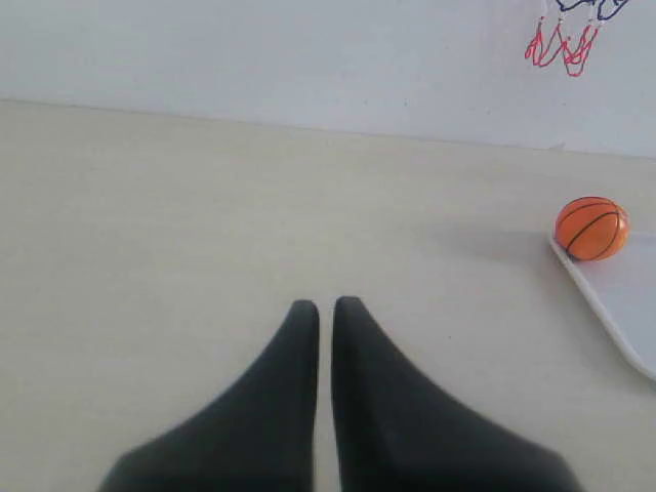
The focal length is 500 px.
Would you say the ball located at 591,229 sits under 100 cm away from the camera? Yes
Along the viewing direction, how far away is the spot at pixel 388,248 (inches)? Around 18.4 in.
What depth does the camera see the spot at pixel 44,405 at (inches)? The camera is 11.8 in from the spot at pixel 44,405.
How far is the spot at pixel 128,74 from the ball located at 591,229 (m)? They're about 0.557 m apart.
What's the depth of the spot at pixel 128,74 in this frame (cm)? That's 64.4 cm.
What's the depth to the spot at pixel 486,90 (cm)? The camera is 65.2 cm from the spot at pixel 486,90.
